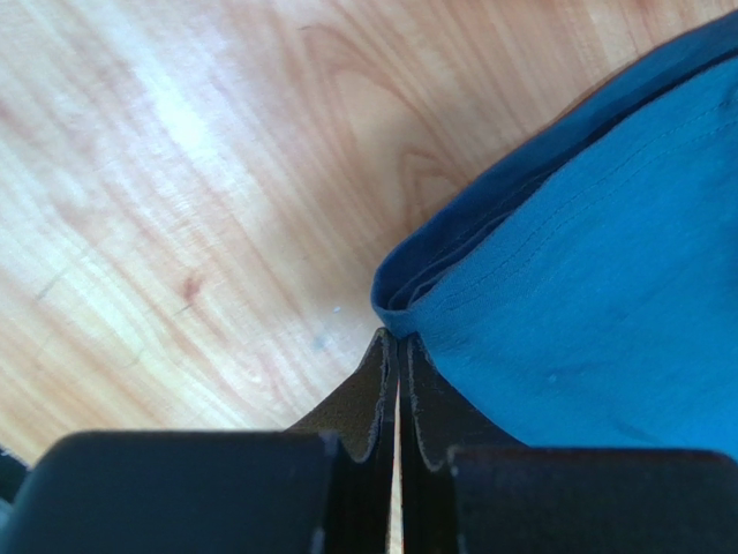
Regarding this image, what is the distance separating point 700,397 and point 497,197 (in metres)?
0.13

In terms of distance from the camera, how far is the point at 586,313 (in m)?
0.17

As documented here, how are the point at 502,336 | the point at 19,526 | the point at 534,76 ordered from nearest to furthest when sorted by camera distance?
the point at 19,526 → the point at 534,76 → the point at 502,336

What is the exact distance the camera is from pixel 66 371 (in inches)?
6.56

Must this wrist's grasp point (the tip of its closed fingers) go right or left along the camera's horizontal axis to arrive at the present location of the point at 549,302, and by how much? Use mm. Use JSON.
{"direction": "right", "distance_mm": 53}

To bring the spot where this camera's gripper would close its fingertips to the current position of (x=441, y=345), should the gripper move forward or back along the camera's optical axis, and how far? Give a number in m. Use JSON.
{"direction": "forward", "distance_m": 0.019}

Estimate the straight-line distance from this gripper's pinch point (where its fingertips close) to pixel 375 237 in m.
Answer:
0.04

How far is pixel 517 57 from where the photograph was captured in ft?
0.48

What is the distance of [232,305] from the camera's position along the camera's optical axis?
6.46 inches

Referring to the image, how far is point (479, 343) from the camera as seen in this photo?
17.1 centimetres

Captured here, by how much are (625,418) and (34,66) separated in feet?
0.75

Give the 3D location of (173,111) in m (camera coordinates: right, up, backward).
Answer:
(-0.054, 0.046, -0.142)

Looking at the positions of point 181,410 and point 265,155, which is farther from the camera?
point 181,410

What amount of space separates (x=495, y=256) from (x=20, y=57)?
141 millimetres

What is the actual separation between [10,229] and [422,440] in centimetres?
14.0

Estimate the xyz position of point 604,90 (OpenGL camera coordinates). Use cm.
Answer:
(7.3, 5.7, -14.8)

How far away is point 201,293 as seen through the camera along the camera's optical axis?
0.16 meters

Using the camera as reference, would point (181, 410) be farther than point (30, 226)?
Yes

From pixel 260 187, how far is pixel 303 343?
54 mm

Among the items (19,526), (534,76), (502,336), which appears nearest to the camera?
(19,526)

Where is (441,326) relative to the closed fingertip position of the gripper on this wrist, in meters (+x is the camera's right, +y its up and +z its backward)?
(0.015, 0.004, -0.014)

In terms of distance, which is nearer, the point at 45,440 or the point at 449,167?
the point at 449,167

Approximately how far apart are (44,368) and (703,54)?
0.23 meters

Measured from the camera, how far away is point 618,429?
0.639ft

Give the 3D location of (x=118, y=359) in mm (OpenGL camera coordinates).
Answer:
(-81, -27, -167)

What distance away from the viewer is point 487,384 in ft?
0.58

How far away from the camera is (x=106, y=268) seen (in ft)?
0.51
